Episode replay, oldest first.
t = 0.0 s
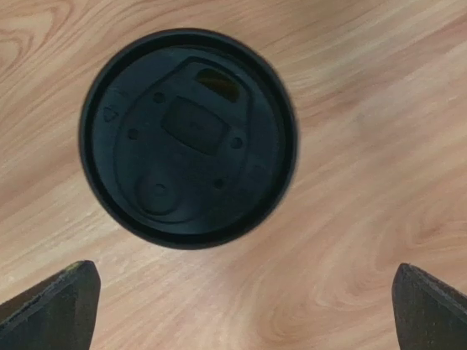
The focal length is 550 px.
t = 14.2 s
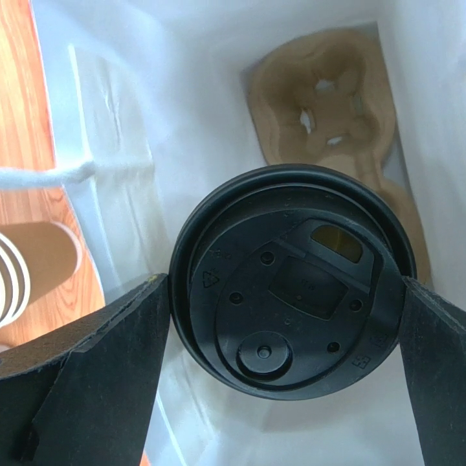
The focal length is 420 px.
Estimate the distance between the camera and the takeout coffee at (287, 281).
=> 13.6 centimeters.
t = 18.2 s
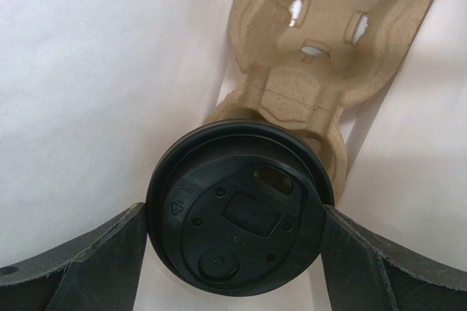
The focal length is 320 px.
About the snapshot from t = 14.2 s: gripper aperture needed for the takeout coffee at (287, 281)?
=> 7.8 centimeters.
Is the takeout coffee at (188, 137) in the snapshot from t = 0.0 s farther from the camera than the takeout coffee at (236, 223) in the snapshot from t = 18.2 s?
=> Yes.
